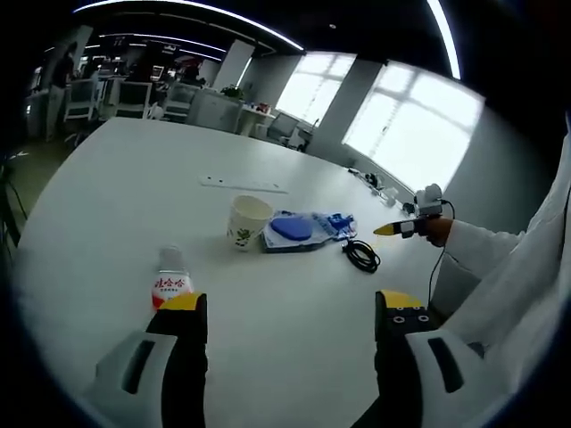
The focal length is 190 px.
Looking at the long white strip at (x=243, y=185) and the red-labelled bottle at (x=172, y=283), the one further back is the long white strip.
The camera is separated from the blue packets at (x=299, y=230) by 43.4cm.
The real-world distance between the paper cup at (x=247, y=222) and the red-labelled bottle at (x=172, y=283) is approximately 15.0cm.
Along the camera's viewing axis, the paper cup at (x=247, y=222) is 28.4cm out.
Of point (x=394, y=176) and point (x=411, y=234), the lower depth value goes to point (x=411, y=234).
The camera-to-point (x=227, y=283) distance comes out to 25.7cm.
